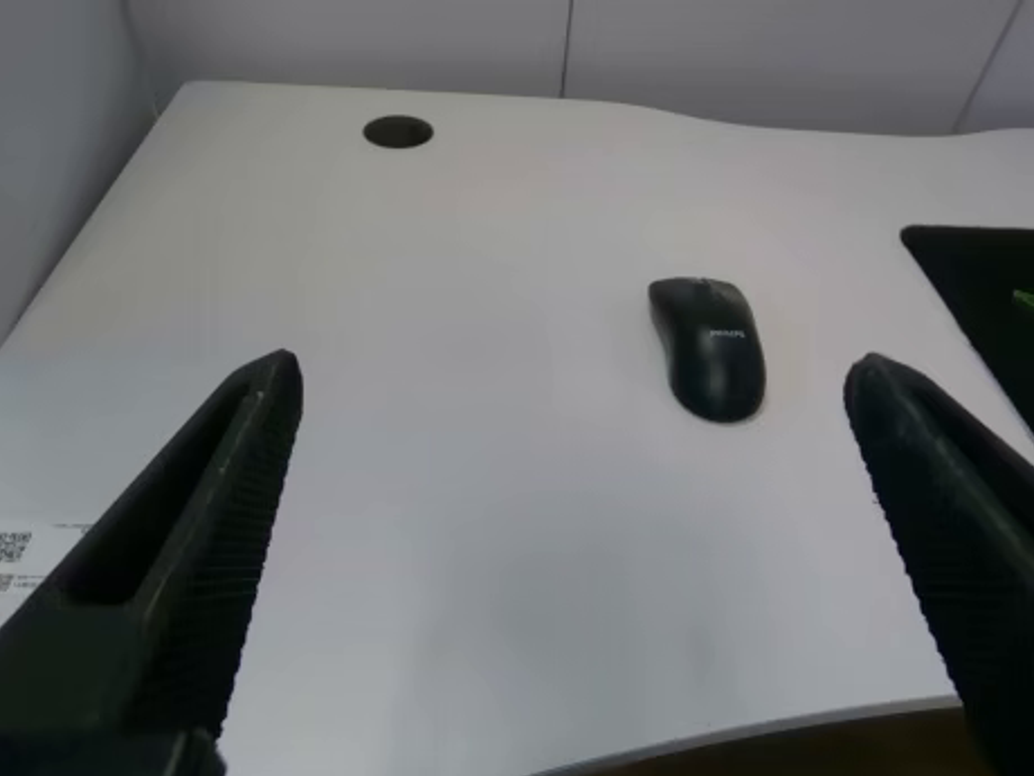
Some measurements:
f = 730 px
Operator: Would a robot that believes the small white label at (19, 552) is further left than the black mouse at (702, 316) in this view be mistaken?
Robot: No
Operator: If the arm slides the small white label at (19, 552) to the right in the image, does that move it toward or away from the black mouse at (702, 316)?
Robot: Toward
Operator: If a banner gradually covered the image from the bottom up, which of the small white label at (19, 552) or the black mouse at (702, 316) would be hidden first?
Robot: The small white label
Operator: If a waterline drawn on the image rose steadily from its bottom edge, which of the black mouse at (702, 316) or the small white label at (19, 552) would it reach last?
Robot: The black mouse
